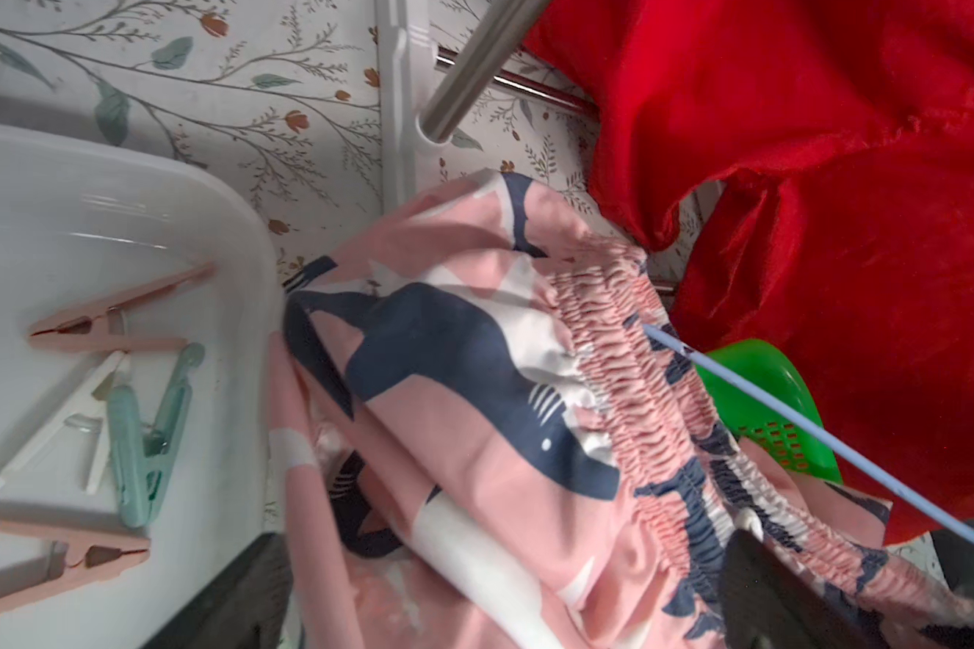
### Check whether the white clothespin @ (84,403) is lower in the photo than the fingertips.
no

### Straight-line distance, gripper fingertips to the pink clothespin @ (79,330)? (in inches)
9.4 inches

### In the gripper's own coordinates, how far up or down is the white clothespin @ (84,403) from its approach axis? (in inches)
down by 2.3 inches

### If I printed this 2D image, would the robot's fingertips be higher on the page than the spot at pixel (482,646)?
yes

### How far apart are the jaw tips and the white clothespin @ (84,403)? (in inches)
8.9 inches

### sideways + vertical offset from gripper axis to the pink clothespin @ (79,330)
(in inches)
left by 7.7 inches; down by 1.4 inches

